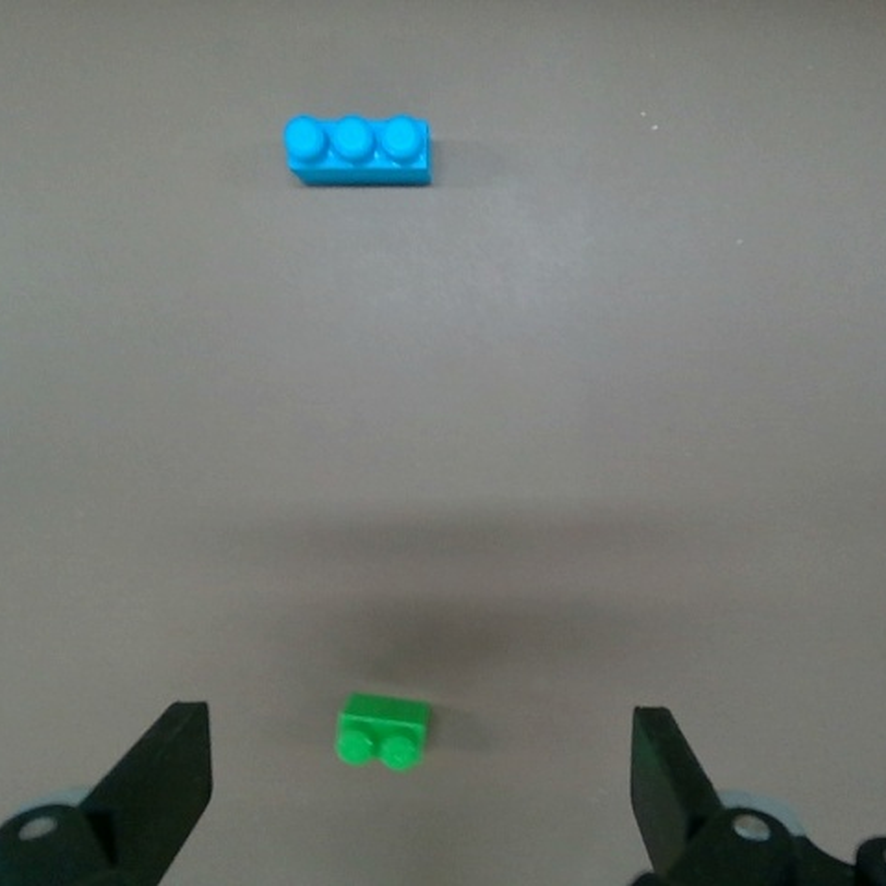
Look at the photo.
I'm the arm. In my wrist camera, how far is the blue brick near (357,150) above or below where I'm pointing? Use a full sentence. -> In the wrist view, the vertical jog that puts the tool tip in line with the blue brick near (357,150) is 0.234 metres up.
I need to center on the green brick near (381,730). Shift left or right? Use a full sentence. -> In the photo, the green brick near (381,730) is found to the left of the gripper.
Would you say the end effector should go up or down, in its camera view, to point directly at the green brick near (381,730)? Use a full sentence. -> To face the green brick near (381,730) head-on, the arm should shift in its camera frame down.
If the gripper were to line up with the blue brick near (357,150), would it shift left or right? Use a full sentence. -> To reach the blue brick near (357,150), the hand has to go left.
